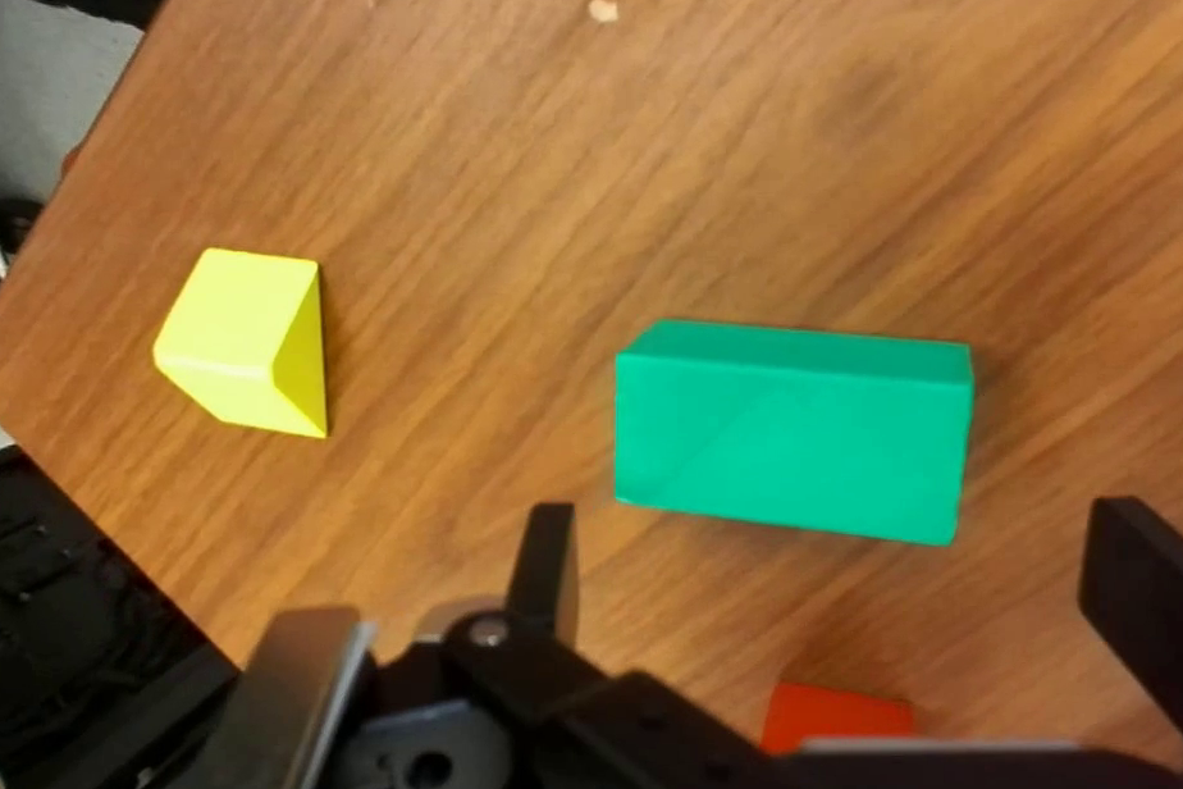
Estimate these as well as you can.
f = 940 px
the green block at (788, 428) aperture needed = 4 cm
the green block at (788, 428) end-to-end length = 6 cm
